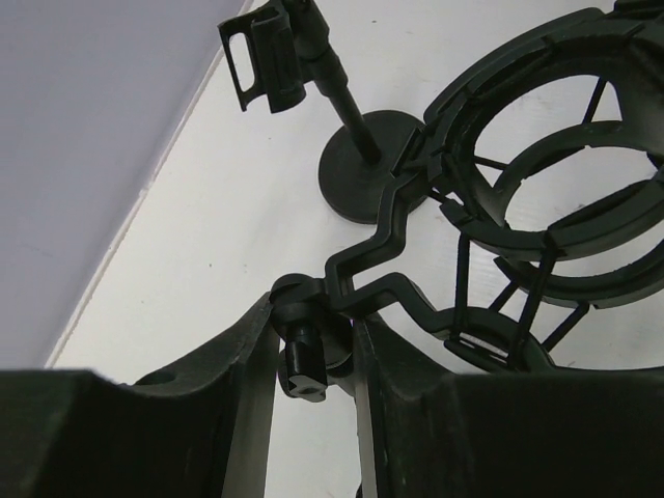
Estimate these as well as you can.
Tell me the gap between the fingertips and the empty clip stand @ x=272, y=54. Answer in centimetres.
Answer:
About 14 cm from the empty clip stand @ x=272, y=54.
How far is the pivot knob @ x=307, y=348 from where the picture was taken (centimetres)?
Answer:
12 cm from the camera.
